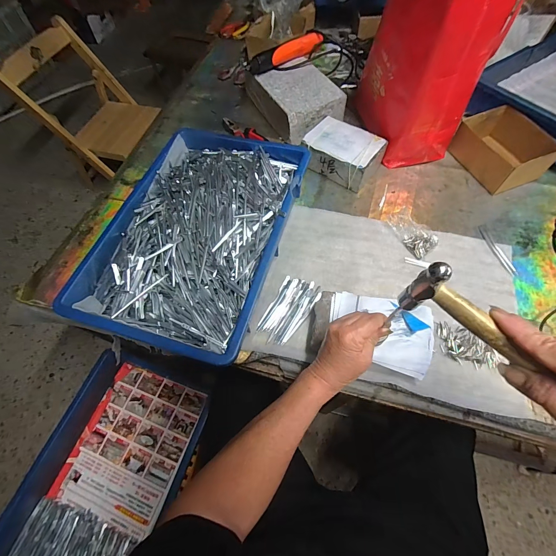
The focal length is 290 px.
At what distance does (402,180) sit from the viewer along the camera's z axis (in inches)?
23.34

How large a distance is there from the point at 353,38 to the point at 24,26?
152.6 cm

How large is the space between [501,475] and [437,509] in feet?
1.86

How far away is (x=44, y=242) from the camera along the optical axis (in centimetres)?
116.4

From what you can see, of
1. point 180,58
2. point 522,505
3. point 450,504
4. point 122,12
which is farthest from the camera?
point 122,12

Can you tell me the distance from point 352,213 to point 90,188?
3.788ft

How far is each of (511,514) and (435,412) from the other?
0.65 metres

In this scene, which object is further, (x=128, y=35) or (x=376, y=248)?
(x=128, y=35)

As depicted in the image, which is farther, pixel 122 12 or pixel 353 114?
pixel 122 12

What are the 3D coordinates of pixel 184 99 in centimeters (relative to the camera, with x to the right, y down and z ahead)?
(-23.9, -45.4, 74.0)

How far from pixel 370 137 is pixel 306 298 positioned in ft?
1.16

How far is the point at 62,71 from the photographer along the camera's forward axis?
1.52m

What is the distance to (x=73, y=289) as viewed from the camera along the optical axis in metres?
0.43

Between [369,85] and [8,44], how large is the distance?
1668mm

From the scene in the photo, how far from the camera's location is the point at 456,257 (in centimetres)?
50.6

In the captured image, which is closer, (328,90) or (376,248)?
(376,248)

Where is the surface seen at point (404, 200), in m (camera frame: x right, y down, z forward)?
(0.247, -0.151, 0.568)

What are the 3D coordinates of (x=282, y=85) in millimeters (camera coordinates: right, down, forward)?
(10, -417, 629)

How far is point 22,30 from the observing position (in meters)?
1.31

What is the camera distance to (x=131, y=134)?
1.06m

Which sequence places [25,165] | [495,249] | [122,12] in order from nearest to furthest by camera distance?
[495,249] → [25,165] → [122,12]

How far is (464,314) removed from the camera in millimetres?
232

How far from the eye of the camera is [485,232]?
531 millimetres
